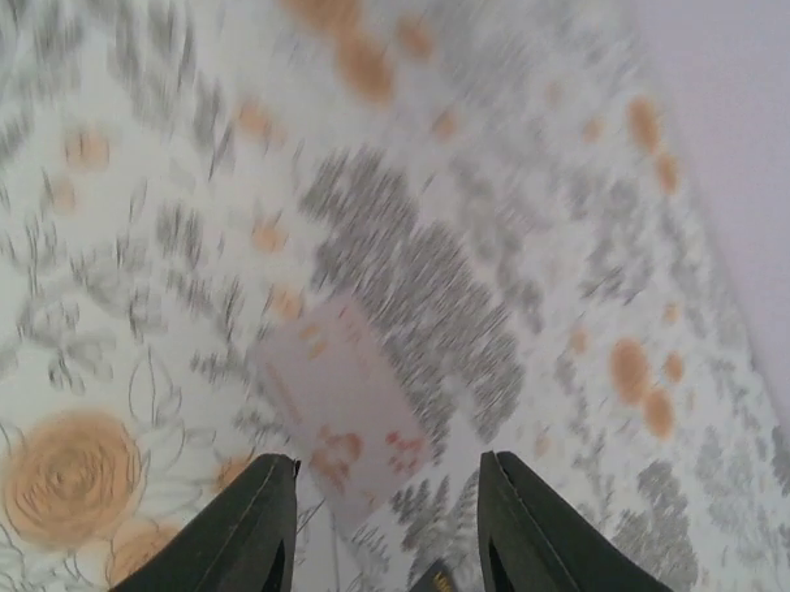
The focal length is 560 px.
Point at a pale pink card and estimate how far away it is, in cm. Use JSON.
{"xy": [328, 376], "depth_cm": 22.6}
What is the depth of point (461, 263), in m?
0.28
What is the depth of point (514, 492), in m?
0.08
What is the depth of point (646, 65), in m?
0.41
